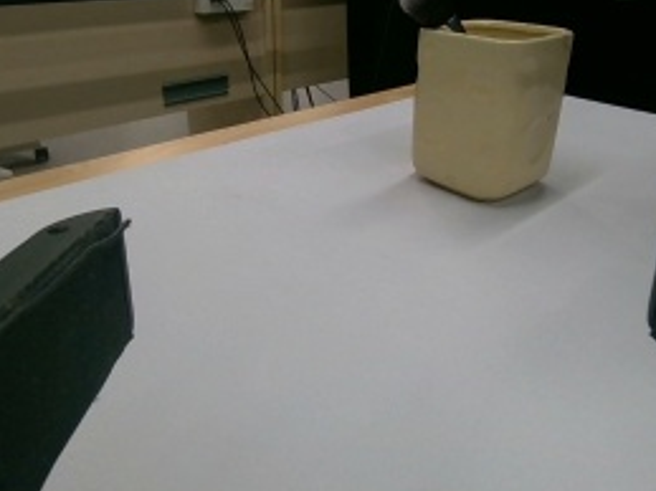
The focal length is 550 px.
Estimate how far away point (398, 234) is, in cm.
32.9
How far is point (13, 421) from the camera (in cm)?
6.2
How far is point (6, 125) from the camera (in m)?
1.288
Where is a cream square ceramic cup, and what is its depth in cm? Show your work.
Location: (492, 79)
Endpoints: (417, 105), (559, 114)
Size in pixels = sqrt((559 - 417)**2 + (114 - 105)**2) = 142 px
True size ~ 9.3 cm
Distance = focal length * true size / size in pixels = 550 * 9.3 / 142 = 36.0 cm
